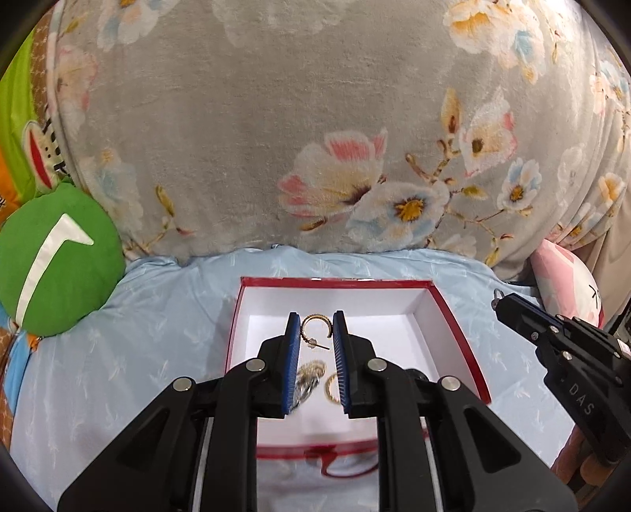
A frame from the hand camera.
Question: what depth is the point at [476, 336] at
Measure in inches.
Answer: 16.4 in

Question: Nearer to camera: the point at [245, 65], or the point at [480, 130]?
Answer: the point at [245, 65]

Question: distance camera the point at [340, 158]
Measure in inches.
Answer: 14.4 in

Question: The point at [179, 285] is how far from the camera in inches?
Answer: 16.3 in

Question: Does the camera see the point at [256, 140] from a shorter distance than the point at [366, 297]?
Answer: yes

